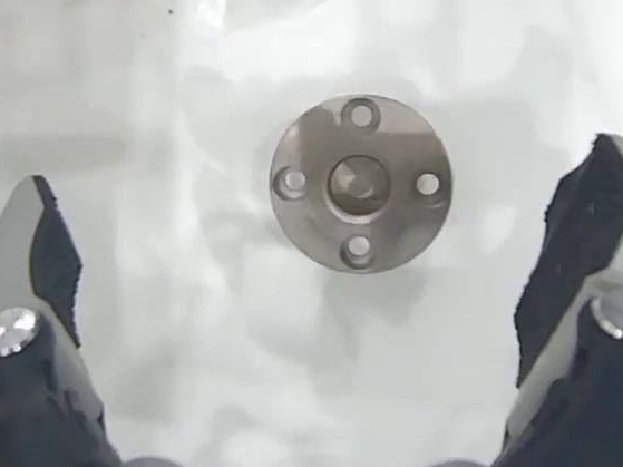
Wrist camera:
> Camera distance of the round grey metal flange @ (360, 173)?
The camera is 15.9 centimeters from the round grey metal flange @ (360, 173).
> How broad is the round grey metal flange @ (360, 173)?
Looks like 5.4 centimeters.
